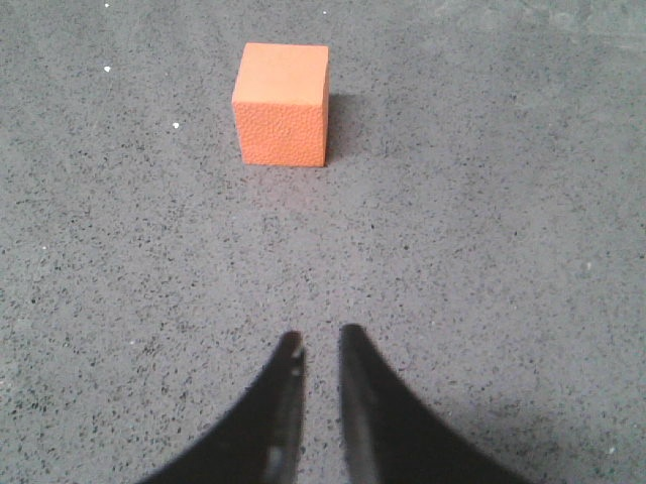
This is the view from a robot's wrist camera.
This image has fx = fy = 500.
(1) Could you estimate how far the rough orange foam cube @ (281,93) is from the camera in centimetres? Number only.
Solution: 32.4
(2) Planning a pinch grasp on the rough orange foam cube @ (281,93): how wide is it in centimetres? Number only.
Solution: 6.1
